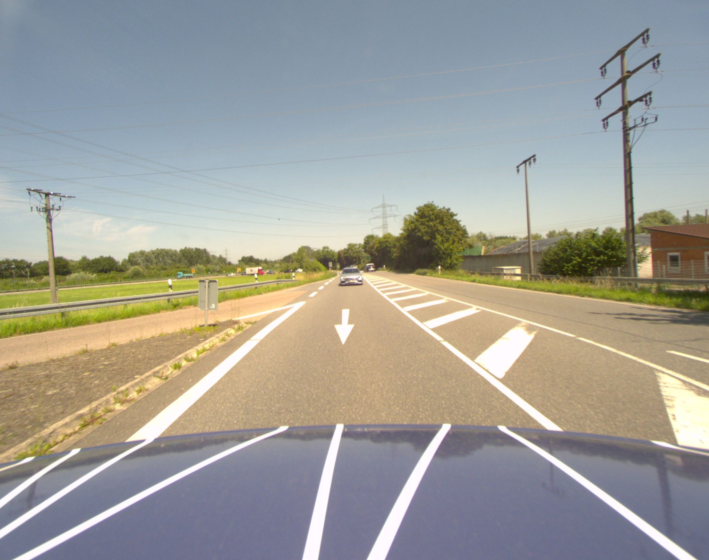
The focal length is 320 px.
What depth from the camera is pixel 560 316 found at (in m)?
9.23

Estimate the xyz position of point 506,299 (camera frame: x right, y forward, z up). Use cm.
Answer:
(625, 1335, -80)

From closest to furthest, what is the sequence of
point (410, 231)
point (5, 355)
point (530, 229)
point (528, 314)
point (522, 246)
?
point (5, 355) → point (528, 314) → point (530, 229) → point (410, 231) → point (522, 246)

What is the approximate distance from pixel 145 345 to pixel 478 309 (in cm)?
971

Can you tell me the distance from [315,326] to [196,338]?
3.03 m

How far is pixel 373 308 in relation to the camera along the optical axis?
1207 cm

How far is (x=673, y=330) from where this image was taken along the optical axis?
23.9ft

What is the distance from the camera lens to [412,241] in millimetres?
42805

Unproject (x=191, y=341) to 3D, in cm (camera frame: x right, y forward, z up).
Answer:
(-365, 695, -137)

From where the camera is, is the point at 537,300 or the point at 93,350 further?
the point at 537,300

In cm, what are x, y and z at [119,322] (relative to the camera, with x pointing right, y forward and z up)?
(-858, 1118, -154)

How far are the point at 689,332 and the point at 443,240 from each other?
2917cm

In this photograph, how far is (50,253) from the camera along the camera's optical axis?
3541cm

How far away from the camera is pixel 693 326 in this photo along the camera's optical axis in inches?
298

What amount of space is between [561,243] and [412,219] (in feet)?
60.8

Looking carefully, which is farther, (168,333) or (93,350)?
(168,333)

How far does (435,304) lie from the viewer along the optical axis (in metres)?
12.5

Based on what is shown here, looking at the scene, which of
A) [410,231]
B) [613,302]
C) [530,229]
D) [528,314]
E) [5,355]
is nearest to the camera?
[5,355]

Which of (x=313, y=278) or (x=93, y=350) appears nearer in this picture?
(x=93, y=350)

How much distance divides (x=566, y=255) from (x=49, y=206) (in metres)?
54.1

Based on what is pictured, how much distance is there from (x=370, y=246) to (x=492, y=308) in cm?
6455

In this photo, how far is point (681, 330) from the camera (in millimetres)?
7145

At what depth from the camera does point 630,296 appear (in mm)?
11039
